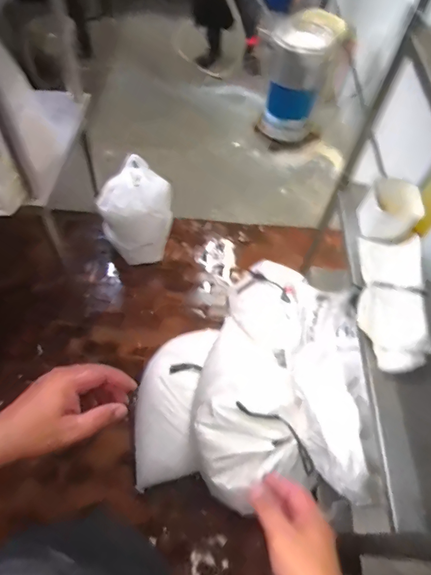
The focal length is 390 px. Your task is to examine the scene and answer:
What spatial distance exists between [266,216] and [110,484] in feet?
5.65

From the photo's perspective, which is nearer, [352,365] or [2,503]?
[352,365]

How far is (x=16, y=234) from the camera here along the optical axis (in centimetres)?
119.6

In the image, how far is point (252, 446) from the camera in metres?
1.02

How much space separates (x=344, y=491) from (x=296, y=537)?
59.0 centimetres

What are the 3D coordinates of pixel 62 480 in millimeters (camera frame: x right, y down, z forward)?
(-470, 589, 1215)

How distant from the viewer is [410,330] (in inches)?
33.14

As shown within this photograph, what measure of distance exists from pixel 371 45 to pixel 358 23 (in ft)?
0.46

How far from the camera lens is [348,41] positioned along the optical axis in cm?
223.0

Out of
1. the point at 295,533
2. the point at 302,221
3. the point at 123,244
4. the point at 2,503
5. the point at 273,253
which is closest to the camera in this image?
the point at 295,533

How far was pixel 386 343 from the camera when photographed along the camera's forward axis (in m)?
0.86

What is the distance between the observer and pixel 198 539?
1180 mm

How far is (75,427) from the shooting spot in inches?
15.42

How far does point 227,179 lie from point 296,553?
228.5 centimetres

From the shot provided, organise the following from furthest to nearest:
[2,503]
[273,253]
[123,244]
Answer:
[273,253], [123,244], [2,503]

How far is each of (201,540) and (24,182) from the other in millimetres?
1106

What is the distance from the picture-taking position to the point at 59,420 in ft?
1.25

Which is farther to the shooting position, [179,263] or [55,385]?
[179,263]

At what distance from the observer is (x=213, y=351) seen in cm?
126.3

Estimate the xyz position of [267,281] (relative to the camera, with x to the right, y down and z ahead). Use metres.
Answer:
(0.177, -0.022, 1.343)

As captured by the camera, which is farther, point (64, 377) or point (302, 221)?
point (302, 221)

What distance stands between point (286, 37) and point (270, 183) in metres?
0.78

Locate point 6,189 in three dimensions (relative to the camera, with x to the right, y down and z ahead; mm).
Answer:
(-475, -224, 860)
